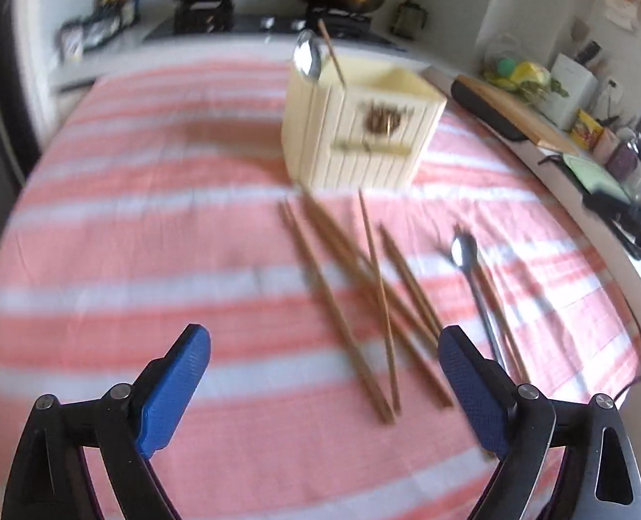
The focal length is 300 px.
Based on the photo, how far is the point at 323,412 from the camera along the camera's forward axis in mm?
189

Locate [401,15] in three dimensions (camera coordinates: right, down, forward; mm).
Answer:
(334, -992, 909)

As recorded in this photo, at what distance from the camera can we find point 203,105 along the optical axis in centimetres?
40.9

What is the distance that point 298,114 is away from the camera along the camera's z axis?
0.911ft

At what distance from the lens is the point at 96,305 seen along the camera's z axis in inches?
7.77

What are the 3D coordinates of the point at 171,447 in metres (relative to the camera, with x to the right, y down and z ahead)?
(-0.096, 0.123, 0.152)

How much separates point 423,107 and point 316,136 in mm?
113

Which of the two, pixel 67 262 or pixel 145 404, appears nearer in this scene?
pixel 145 404

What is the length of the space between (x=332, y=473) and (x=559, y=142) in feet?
2.46

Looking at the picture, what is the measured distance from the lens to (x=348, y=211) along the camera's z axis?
314mm

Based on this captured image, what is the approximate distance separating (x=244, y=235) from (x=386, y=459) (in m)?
0.22

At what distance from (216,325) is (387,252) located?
0.562 ft

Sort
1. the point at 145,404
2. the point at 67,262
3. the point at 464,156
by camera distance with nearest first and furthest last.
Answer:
the point at 145,404, the point at 67,262, the point at 464,156

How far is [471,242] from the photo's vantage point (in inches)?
11.59

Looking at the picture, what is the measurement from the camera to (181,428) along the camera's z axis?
162 mm

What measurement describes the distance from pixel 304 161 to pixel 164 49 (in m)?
0.51

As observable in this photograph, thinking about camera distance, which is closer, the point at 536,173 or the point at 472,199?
the point at 472,199

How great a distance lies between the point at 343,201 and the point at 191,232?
160mm

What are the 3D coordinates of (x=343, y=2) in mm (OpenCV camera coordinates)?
(66, -739, 637)

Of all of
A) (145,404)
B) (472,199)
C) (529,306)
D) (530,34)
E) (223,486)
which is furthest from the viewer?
(530,34)

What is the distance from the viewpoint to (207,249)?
25.4 cm

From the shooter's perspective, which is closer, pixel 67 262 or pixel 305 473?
pixel 305 473

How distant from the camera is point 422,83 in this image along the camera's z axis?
30.7 centimetres
